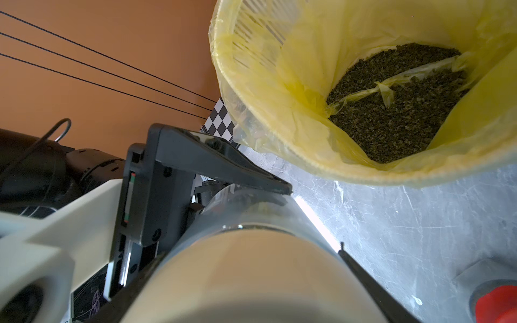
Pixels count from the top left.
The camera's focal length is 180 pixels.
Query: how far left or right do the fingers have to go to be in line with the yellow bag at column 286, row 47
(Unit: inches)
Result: right: 1.8 inches
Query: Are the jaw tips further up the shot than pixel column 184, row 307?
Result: yes
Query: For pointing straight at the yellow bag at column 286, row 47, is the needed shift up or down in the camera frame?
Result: up
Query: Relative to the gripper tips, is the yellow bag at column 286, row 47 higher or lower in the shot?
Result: higher
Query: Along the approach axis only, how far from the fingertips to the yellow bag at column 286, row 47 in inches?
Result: 9.1 inches
